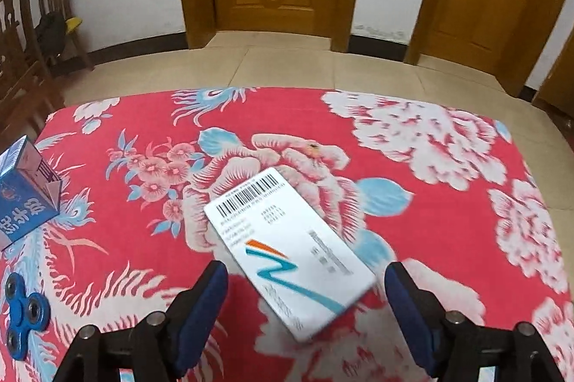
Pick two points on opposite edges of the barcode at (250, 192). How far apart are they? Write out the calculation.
True size ≈ 3.7 cm
Opposite edges: (220, 212), (274, 177)
Size in the image = √((274 - 220)² + (212 - 177)²) = 64 px
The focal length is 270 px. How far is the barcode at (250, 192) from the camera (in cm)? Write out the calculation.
Depth = focal length · true size / size in the image = 270 · 3.7 / 64 = 15.6 cm
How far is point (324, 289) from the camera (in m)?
0.118
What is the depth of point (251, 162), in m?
0.183
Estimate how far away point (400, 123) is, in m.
0.218
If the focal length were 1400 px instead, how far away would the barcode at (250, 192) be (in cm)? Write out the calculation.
Depth = focal length · true size / size in the image = 1400 · 3.7 / 64 = 80.9 cm
